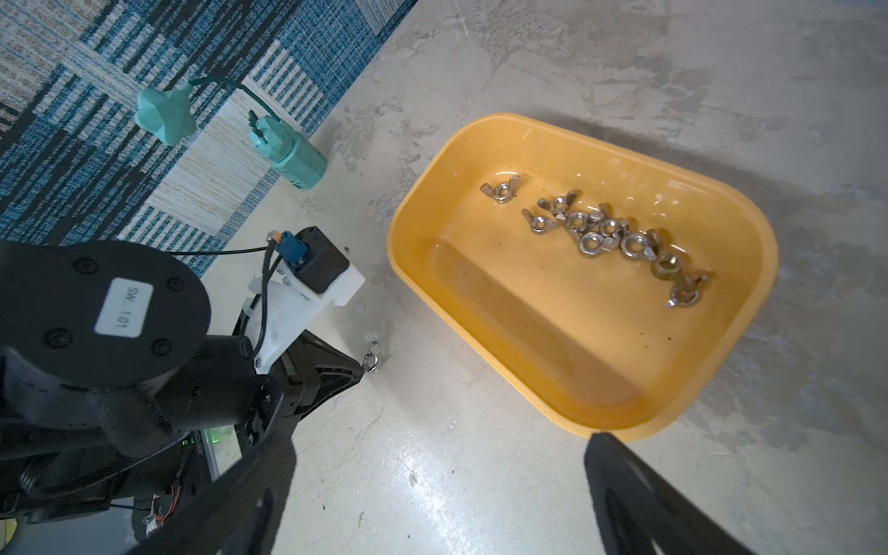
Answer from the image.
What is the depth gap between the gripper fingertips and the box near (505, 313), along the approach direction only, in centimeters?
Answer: about 17.7 centimeters
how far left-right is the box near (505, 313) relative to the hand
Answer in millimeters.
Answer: 59 millimeters right
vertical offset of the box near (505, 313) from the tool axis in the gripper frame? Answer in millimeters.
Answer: 68 millimeters down
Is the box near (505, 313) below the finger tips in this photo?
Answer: no
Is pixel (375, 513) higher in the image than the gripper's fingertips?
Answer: no
